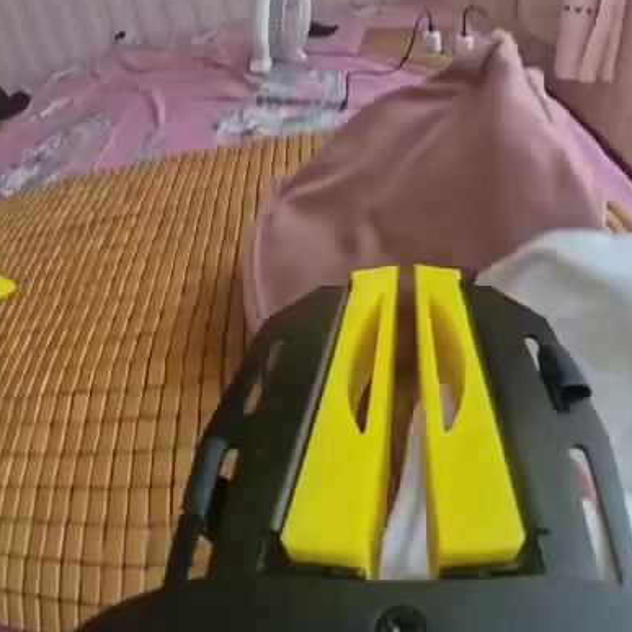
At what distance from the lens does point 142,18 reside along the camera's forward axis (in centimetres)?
149.6

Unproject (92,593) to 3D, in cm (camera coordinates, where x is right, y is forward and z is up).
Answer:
(-19.3, 32.7, -22.9)

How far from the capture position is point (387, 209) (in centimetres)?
34.0

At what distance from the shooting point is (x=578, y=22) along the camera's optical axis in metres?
0.997

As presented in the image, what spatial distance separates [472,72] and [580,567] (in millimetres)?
371

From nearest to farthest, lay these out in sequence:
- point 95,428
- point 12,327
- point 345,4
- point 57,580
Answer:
point 57,580 < point 95,428 < point 12,327 < point 345,4

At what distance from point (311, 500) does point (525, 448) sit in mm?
35

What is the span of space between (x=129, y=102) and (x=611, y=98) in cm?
142.9

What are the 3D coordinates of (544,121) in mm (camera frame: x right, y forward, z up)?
(152, 265, 131)

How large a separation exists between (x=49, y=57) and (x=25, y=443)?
71.51 inches

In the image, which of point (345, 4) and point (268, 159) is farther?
point (345, 4)

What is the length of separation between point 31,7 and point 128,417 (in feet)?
6.147

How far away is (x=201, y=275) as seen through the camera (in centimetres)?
55.8

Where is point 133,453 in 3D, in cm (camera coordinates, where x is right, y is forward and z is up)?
(-17.2, 40.9, -12.7)

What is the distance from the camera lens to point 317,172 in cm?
42.1

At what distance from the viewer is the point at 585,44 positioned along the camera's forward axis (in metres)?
1.033

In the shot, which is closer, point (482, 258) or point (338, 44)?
point (482, 258)

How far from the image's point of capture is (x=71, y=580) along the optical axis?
0.336m

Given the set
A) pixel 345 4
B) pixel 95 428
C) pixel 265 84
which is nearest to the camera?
pixel 95 428

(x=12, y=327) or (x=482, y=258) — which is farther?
(x=12, y=327)

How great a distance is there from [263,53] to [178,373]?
0.861 meters

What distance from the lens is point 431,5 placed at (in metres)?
1.381

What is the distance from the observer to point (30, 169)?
90.0cm
